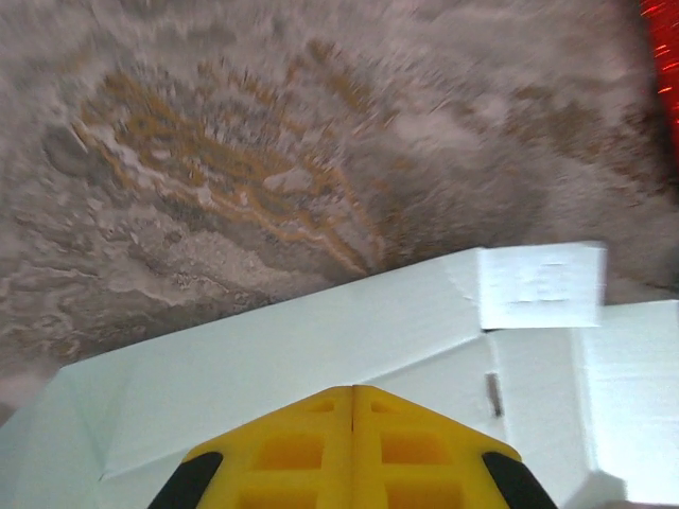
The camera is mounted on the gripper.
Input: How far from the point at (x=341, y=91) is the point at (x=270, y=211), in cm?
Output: about 5.1 centimetres
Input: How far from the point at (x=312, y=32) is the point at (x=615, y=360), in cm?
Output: about 18.4 centimetres
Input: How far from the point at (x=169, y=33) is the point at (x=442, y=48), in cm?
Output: about 10.2 centimetres
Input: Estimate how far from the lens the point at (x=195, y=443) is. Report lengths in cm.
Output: about 13.6 centimetres
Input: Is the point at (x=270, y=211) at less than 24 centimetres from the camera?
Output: yes
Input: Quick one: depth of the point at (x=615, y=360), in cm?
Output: about 18.1 centimetres
